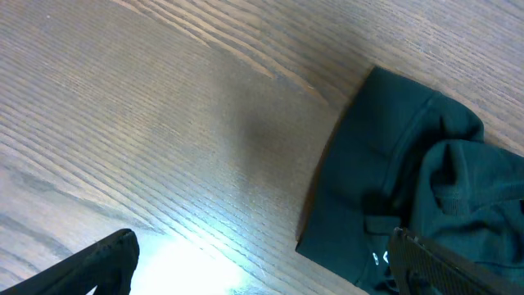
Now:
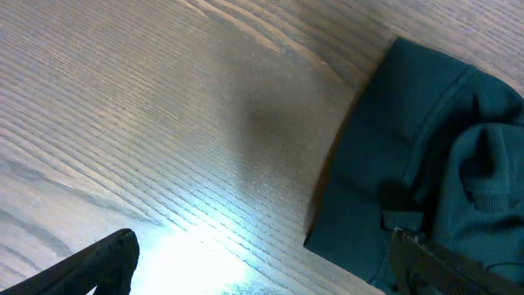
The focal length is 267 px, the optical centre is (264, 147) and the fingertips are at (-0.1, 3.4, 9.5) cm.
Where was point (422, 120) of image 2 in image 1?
[399, 137]
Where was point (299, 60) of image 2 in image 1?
[290, 84]
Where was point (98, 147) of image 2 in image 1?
[107, 160]
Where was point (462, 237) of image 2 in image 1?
[435, 238]
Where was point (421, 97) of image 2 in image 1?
[396, 118]
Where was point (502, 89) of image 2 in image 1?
[463, 111]
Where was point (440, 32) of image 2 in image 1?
[411, 62]
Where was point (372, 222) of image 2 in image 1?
[356, 227]
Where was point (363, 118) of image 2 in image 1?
[347, 135]
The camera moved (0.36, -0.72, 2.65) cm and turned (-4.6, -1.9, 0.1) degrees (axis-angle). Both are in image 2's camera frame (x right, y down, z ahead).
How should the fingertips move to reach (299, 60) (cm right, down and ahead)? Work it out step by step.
In image 1: (290, 84)
Lens distortion: small
Without the rotation = (290, 84) rotated by (4.6, 1.9, -0.1) degrees = (300, 61)
Parallax in x = 300 − 299 = 1 px, too small to triangulate
Estimated depth ≈ 23.8 cm
Right of the camera = (x − centre x) × depth / focal length = (299 − 264) × 23.8 / 267 = 3.1 cm
Down from the camera = (y − centre y) × depth / focal length = (60 − 147) × 23.8 / 267 = -7.8 cm
Offset = (right, down, depth) − fingertips = (3.1, -7.8, 23.8) − (-0.1, 3.4, 9.5) = (3.2, -11.2, 14.3) cm
Between the fingers? no
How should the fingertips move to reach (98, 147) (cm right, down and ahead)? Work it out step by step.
In image 1: (107, 160)
Lens distortion: small
Without the rotation = (107, 160) rotated by (4.6, 1.9, -0.1) degrees = (119, 139)
Parallax in x = 119 − 98 = 21 px
Pixels from centre = 119 − 264 = -145 px
Depth = (focal length × move right − pixels from centre × move ahead) / parallax = (267 × 0.36 − (-145) × 2.65) / 21 = (96.12 − (-384.25)) / 21 = 480.37 / 21 = 22.9 cm
Right of the camera ≈ -14.4 cm
Down from the camera ≈ -0.1 cm
Offset = (right, down, depth) − fingertips = (-14.4, -0.1, 22.9) − (-0.1, 3.4, 9.5) = (-14.3, -3.5, 13.4) cm
Between the fingers? no
